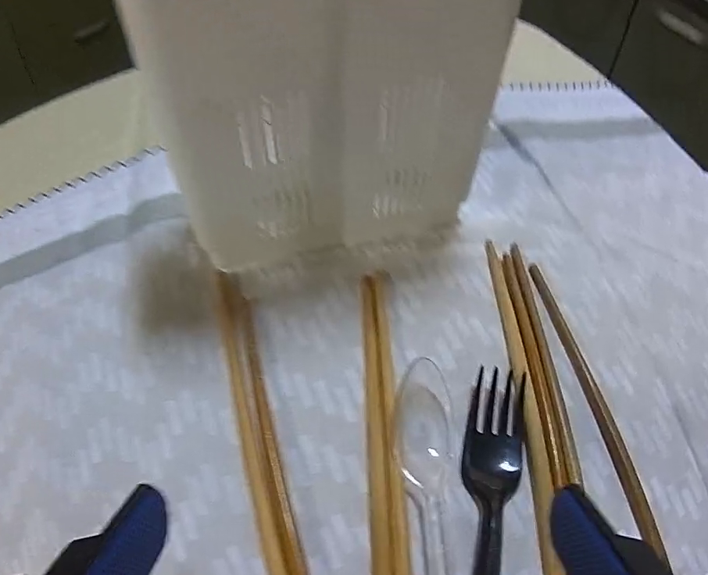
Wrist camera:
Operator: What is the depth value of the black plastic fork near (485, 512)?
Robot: 17.4 centimeters.
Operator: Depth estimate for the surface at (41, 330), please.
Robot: Roughly 22.2 centimeters from the viewpoint.
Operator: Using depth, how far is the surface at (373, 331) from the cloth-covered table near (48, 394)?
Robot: approx 16.6 centimeters
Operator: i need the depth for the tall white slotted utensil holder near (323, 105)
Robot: 17.7 centimeters, roughly.
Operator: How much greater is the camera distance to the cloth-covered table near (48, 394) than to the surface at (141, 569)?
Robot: The cloth-covered table near (48, 394) is 11.3 centimeters farther back.
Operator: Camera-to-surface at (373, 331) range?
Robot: About 22.2 centimeters.
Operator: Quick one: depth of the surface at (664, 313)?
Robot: 23.4 centimeters from the camera.
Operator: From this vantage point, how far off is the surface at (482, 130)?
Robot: Depth: 21.0 centimeters.
